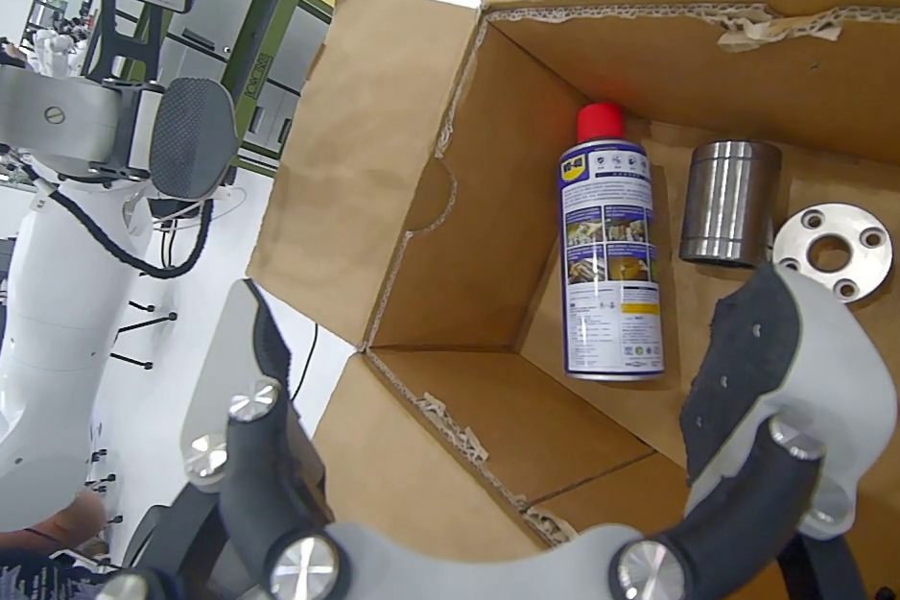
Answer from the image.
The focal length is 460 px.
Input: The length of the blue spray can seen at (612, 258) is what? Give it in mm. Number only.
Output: 189
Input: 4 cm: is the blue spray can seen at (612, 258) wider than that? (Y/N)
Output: Y
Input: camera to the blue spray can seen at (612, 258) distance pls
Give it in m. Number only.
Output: 0.29
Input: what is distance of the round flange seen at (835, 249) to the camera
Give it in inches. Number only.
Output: 10
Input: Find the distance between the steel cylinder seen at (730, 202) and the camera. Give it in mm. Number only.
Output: 263
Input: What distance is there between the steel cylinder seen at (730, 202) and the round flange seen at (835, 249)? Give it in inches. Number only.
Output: 3
